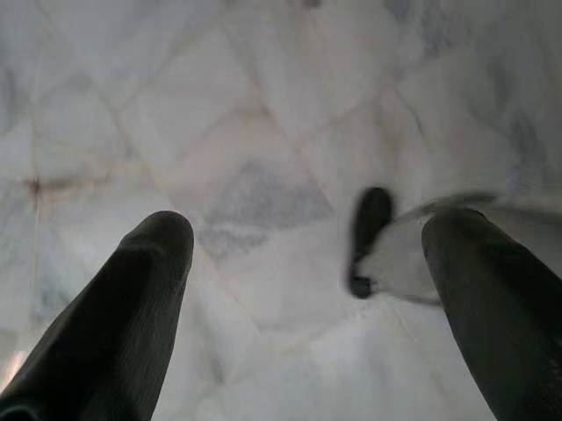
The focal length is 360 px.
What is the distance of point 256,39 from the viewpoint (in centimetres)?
61.9

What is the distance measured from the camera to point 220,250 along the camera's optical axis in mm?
655

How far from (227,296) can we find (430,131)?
46.1 cm

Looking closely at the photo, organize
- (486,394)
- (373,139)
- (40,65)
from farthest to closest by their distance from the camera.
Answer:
(40,65) → (373,139) → (486,394)

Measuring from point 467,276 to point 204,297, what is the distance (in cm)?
63.3

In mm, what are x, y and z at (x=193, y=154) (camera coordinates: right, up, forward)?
(-164, 99, 648)

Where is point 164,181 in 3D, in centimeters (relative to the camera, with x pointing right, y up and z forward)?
(-22.1, 5.2, 65.8)

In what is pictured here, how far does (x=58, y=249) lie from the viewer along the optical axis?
69.3 centimetres

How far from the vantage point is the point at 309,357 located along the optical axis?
651 millimetres

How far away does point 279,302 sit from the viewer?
0.649m

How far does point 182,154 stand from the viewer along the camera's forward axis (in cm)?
65.0

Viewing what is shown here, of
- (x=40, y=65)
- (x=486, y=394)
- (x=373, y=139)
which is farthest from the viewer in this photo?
(x=40, y=65)

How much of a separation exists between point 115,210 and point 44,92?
0.858 ft

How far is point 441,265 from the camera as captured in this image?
0.307ft

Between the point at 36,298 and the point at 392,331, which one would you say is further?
the point at 36,298

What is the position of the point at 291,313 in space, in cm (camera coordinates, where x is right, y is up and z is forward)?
(1.3, -19.1, 64.8)

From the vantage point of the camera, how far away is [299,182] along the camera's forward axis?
0.629 metres

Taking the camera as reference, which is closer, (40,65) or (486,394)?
(486,394)

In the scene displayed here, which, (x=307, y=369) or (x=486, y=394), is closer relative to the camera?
(x=486, y=394)

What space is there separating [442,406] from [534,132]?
49.8 centimetres

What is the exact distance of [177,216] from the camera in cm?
9.6

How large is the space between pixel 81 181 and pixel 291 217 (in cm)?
40.7

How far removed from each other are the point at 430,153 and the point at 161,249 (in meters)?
0.598
